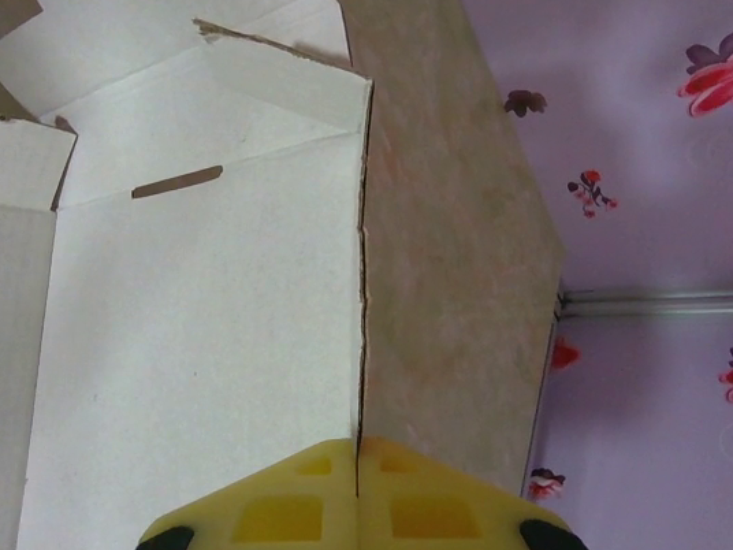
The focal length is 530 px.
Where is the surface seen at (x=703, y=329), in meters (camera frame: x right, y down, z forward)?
(0.404, 0.065, 0.652)

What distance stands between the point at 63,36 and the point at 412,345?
0.285 m

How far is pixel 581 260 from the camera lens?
69.7 cm

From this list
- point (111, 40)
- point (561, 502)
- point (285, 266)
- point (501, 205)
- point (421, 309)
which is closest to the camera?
point (285, 266)

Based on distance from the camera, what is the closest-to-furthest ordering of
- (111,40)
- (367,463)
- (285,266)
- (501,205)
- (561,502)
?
(367,463)
(285,266)
(111,40)
(501,205)
(561,502)

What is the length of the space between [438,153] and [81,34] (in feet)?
1.040

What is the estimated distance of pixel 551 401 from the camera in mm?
689

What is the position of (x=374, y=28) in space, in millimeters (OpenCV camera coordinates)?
(5, -175, 371)

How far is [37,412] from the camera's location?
0.569 ft

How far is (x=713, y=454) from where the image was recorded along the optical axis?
0.562 meters

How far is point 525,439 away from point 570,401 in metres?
0.165

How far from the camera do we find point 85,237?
17.5 centimetres

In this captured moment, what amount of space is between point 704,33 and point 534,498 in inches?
19.64

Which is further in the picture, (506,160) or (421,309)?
(506,160)

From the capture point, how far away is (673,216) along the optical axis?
23.60 inches

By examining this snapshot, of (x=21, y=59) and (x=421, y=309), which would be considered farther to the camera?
(x=421, y=309)

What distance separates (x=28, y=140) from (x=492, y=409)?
1.377 ft

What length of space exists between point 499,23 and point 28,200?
1.505 ft

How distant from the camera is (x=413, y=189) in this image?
15.72 inches

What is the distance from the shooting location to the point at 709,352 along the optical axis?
0.631 meters

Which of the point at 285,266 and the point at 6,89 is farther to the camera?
the point at 6,89

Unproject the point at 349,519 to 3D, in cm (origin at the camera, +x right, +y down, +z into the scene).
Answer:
(-0.2, 3.0, 6.6)

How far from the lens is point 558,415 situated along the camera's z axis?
67.3 cm
